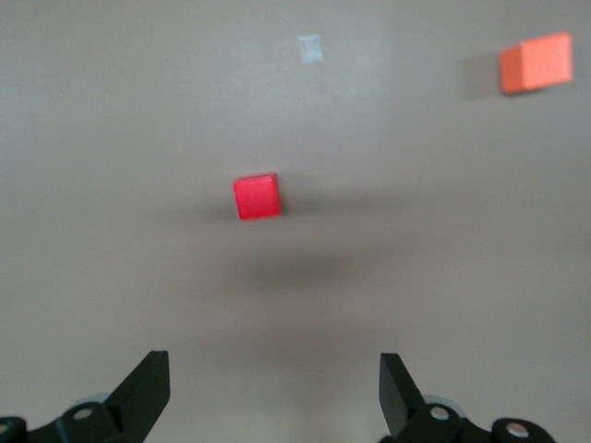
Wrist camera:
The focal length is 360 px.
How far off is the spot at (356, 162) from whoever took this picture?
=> roughly 46.6 centimetres
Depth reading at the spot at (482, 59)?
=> roughly 43.3 centimetres
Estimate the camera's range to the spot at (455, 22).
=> roughly 42.3 centimetres
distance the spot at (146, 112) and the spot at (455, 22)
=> roughly 39.4 centimetres
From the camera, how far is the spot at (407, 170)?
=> roughly 46.8 centimetres
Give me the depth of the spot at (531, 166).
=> roughly 46.6 centimetres
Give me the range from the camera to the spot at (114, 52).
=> roughly 43.3 centimetres
